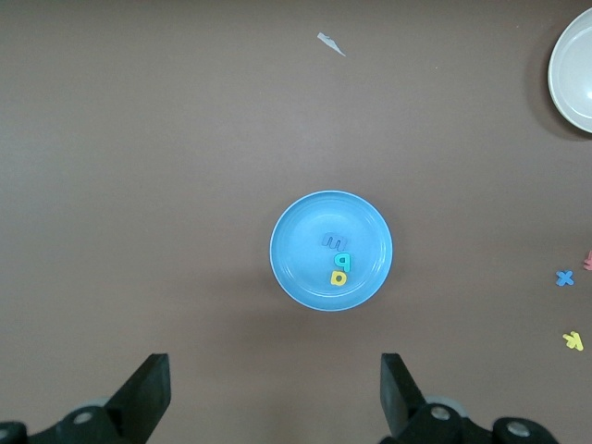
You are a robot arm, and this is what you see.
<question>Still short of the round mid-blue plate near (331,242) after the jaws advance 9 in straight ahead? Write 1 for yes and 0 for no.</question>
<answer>1</answer>
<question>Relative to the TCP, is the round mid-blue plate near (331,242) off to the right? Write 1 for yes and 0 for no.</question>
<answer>1</answer>
